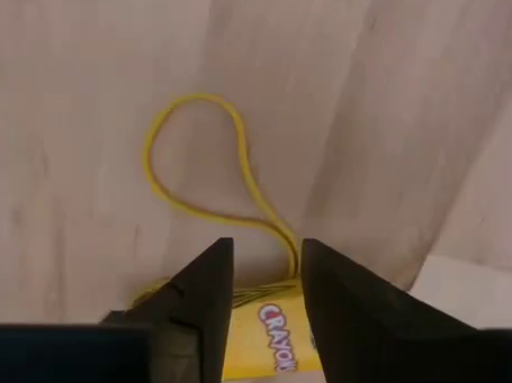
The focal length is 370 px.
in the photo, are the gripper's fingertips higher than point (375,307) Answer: Yes.
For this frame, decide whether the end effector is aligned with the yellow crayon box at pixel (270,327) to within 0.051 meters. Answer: Yes.
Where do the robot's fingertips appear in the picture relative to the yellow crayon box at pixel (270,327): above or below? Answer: The robot's fingertips appear above the yellow crayon box at pixel (270,327) in the picture.
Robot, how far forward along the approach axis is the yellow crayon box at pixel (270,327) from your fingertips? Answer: Close to 6 millimeters.
